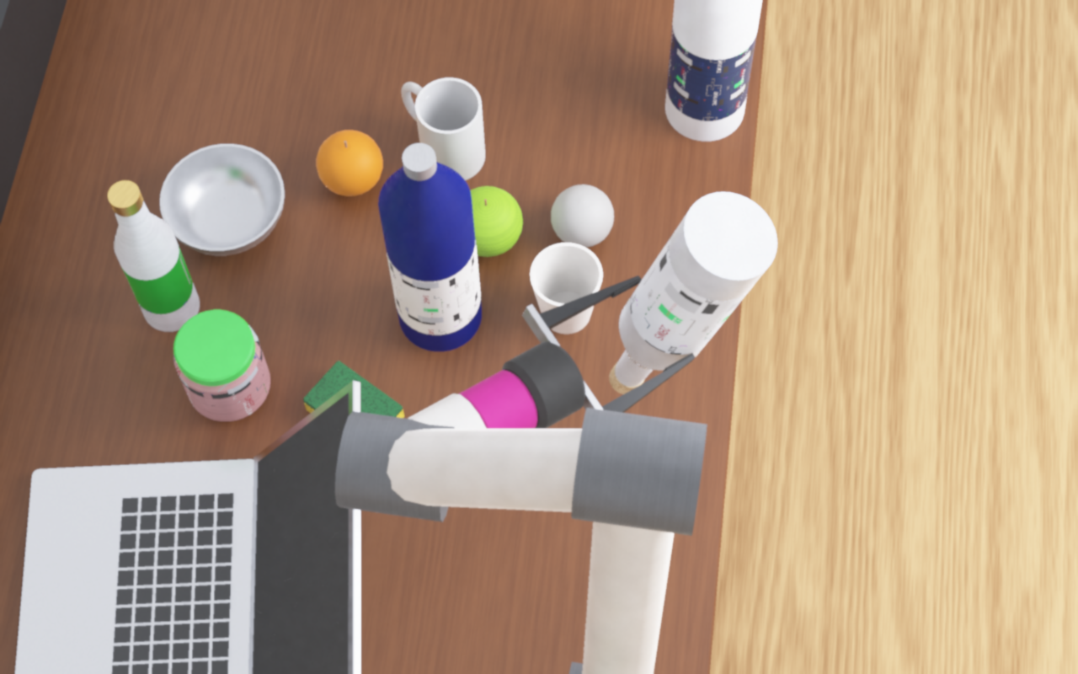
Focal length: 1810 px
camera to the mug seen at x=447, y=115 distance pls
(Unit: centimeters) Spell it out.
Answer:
One hundred ninety-eight centimetres
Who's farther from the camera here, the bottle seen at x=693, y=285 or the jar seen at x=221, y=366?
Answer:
The jar
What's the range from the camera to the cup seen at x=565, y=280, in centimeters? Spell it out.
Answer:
One hundred ninety centimetres
